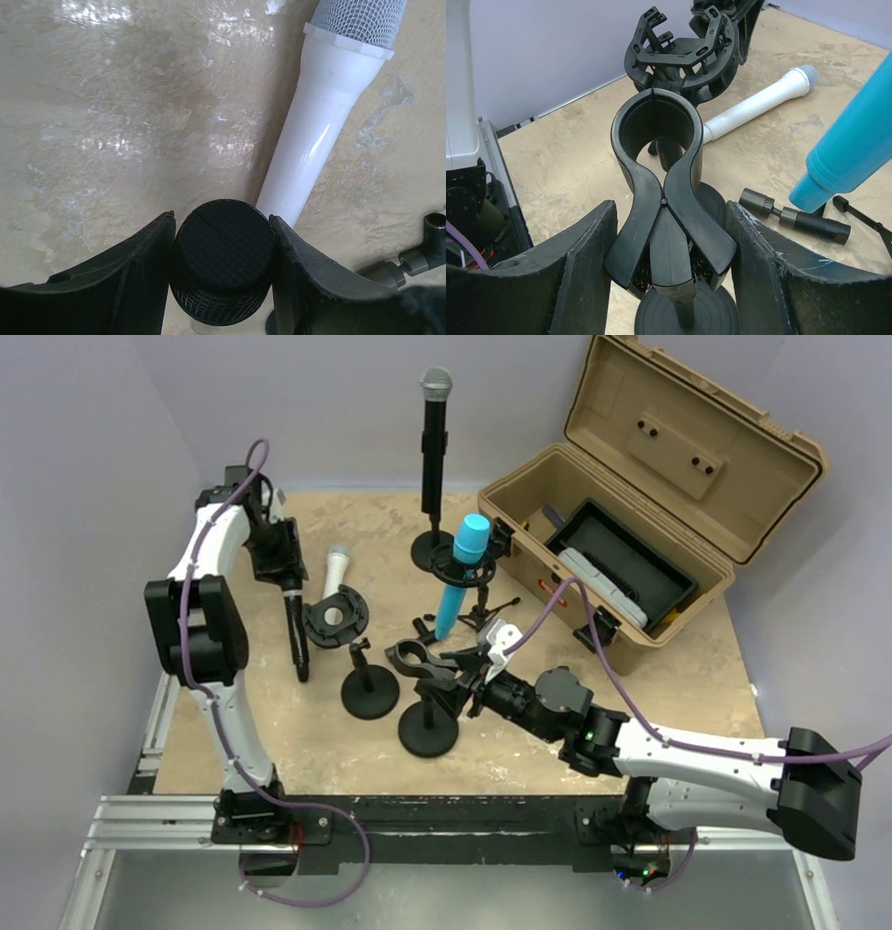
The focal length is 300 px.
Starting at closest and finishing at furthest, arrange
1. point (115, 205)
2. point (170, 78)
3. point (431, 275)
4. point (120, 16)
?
point (120, 16), point (170, 78), point (115, 205), point (431, 275)

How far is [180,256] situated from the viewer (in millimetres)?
101

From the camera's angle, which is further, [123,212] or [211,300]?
[123,212]

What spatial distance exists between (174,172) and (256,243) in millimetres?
121

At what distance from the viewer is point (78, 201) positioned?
213 millimetres

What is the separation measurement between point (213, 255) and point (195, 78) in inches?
4.64

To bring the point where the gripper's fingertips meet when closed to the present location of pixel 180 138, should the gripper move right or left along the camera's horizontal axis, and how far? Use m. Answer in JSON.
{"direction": "left", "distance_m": 0.028}

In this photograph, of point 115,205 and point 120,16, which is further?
point 115,205

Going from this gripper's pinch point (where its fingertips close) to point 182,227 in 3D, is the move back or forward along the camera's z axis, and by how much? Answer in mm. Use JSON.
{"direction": "back", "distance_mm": 41}

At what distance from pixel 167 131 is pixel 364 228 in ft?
0.687

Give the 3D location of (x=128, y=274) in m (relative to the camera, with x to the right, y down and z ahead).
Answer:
(-0.025, 0.028, 0.080)

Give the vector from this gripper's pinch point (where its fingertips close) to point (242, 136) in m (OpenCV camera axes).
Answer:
(0.014, -0.047, 0.060)

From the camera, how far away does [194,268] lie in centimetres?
9.9

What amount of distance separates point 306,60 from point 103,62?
112 mm

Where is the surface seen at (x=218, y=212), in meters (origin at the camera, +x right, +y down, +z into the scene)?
(-0.001, 0.016, 0.109)

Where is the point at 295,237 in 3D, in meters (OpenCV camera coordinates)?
(0.026, 0.025, 0.107)

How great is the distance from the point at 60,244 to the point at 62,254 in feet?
0.034

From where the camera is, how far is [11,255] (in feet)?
0.742

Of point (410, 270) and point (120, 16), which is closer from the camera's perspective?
point (120, 16)

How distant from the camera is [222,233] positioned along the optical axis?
0.105m

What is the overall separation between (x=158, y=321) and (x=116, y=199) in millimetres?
122

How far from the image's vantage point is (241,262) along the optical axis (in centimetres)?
10.0

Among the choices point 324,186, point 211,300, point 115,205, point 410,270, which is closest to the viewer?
point 211,300

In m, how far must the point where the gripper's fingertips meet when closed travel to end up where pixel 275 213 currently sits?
0.074

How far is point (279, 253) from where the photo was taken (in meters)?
0.104

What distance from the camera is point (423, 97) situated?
0.712ft

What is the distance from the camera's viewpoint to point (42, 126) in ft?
0.598
